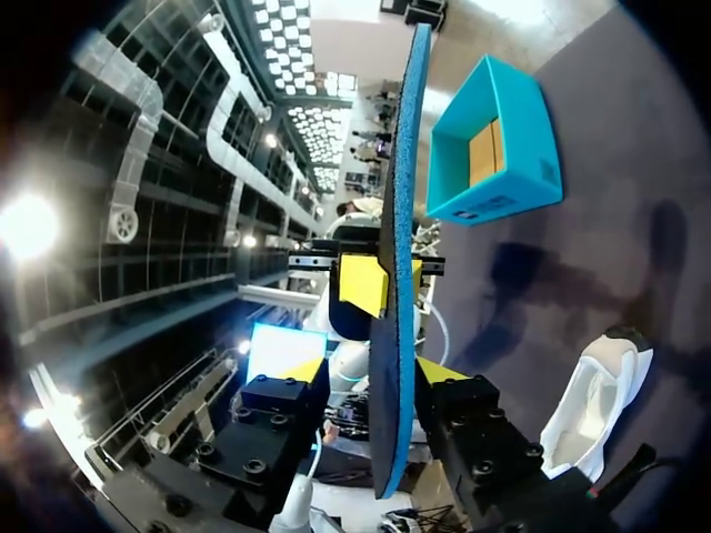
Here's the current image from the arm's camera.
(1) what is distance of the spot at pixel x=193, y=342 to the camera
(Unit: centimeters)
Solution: ~439.9 centimeters.
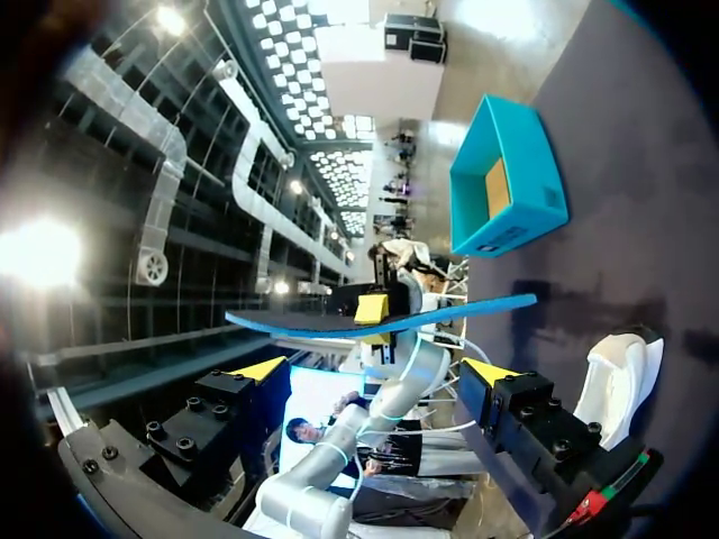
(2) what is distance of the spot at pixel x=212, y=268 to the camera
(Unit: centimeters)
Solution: ~454.7 centimeters.
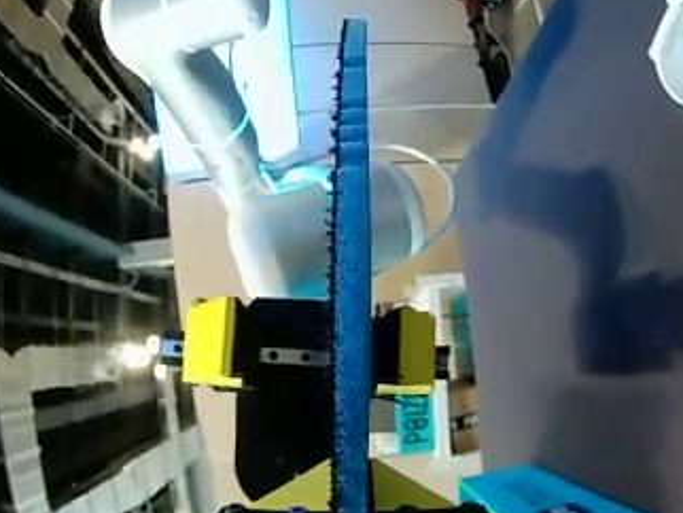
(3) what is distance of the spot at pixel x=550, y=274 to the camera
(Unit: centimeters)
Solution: ~60.8 centimeters.
